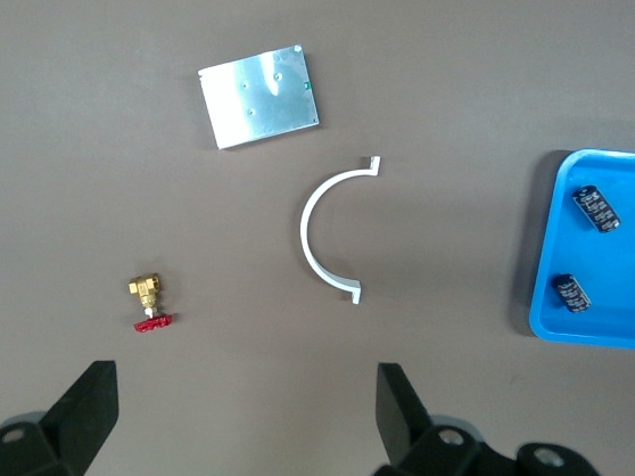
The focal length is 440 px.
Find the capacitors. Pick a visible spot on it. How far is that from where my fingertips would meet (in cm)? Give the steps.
Where the fingertips would meet: pixel (246, 387), depth ~ 16.4 cm
Capacitors: pixel (596, 206), depth ~ 57.6 cm
Ahead = object depth - fingertip depth = 57.6 - 16.4 = 41.2 cm
Right of the fingertips ~ 43.5 cm
Down from the fingertips ~ -8.0 cm
Distance = sqrt(ahead**2 + right**2 + down**2) = sqrt(41.2**2 + 43.5**2 + (-8.0)**2) = 60.4 cm
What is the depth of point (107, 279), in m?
0.621
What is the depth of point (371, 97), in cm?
58.1
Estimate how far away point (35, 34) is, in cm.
56.9
